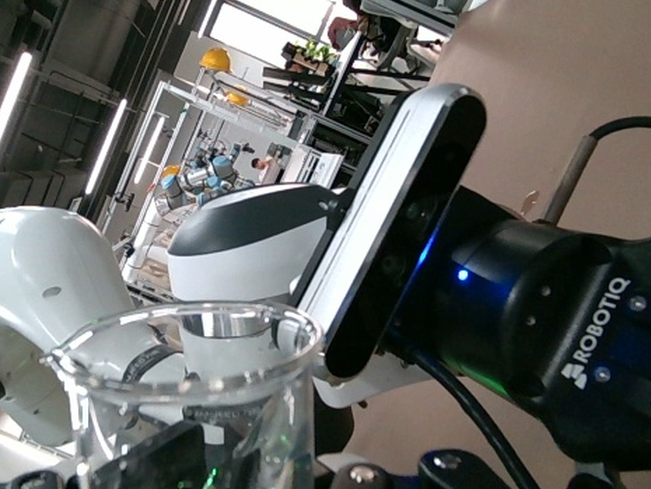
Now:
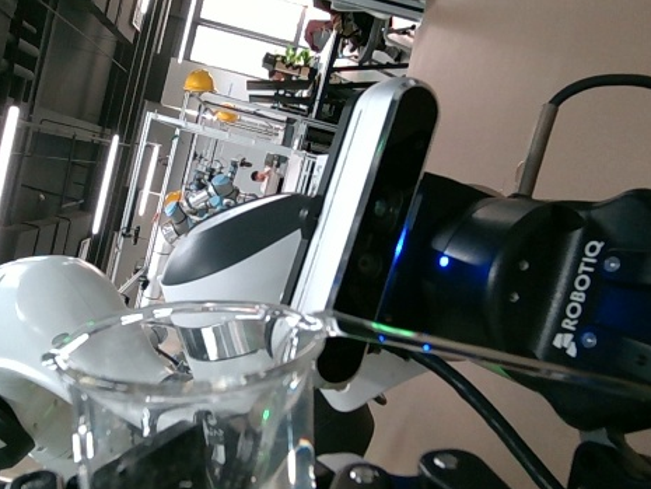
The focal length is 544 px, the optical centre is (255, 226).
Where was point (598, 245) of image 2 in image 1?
[624, 283]
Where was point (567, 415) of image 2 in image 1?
[566, 445]
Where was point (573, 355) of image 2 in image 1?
[581, 386]
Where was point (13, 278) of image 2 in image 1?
[11, 224]
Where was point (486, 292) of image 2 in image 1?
[503, 311]
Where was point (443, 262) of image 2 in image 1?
[461, 275]
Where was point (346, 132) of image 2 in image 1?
[389, 129]
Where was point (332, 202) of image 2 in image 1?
[365, 197]
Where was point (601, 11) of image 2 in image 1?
[637, 56]
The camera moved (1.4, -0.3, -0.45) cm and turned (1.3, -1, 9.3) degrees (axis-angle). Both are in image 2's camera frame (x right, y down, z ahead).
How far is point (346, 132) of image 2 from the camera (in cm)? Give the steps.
Same point in image 1: (389, 129)
Lens distortion: small
With the camera's turn undone = (389, 129) rotated by (-1.3, 1, -9.3) degrees = (382, 120)
Parallax in x = 382 - 346 = 36 px
Pixels from centre = 382 - 255 = 127 px
Depth = (focal length * move right - pixels from centre * move ahead) / parallax = (544 * 1.4 - 127 * (-0.45)) / 36 = (761.6 - (-57.15)) / 36 = 818.75 / 36 = 22.7 cm
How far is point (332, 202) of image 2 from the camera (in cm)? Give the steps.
Same point in image 1: (365, 197)
Lens distortion: small
With the camera's turn undone = (365, 197) rotated by (-1.3, 1, -9.3) degrees = (370, 191)
Parallax in x = 370 - 332 = 38 px
Pixels from centre = 370 - 255 = 115 px
Depth = (focal length * move right - pixels from centre * move ahead) / parallax = (544 * 1.4 - 115 * (-0.45)) / 38 = (761.6 - (-51.75)) / 38 = 813.35 / 38 = 21.4 cm
